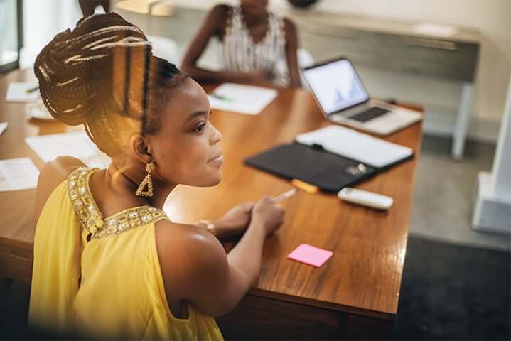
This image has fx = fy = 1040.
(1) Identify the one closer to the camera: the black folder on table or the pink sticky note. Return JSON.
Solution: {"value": "pink sticky note"}
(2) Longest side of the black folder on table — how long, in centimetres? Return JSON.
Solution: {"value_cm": 48}
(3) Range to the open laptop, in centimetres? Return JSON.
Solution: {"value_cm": 360}
